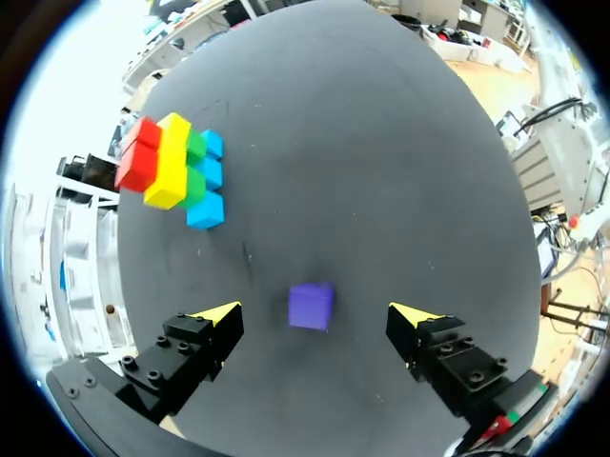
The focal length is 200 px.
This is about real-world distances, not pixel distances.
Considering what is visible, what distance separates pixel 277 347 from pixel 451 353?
0.555 feet

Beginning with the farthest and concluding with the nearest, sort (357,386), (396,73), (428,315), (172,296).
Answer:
(172,296) > (396,73) > (357,386) > (428,315)

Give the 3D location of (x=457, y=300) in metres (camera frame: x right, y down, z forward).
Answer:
(0.134, 0.063, 0.144)

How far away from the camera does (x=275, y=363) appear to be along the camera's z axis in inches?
6.87

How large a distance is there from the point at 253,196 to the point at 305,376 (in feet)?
0.64

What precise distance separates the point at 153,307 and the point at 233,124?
298 millimetres

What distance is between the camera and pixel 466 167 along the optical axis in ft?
0.51

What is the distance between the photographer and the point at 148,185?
0.12 meters

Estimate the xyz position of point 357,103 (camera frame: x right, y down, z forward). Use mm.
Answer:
(49, -146, 189)

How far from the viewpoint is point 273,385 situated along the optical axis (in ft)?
0.56

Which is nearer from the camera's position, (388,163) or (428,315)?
(428,315)

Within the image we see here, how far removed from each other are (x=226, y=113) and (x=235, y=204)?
14.8 cm

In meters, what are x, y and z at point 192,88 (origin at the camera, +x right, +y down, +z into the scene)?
(-0.252, -0.299, 0.275)

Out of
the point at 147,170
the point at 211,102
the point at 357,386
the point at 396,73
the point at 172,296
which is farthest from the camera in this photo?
the point at 211,102

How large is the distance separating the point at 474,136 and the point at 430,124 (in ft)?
0.19

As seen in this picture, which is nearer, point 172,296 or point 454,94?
point 454,94

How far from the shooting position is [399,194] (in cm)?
16.9

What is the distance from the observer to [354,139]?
0.18 m

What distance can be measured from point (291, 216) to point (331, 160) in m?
0.07

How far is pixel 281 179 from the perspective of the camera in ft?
0.64

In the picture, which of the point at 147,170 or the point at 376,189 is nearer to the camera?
the point at 147,170

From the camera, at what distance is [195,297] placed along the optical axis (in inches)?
8.06

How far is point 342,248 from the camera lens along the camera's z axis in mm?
175
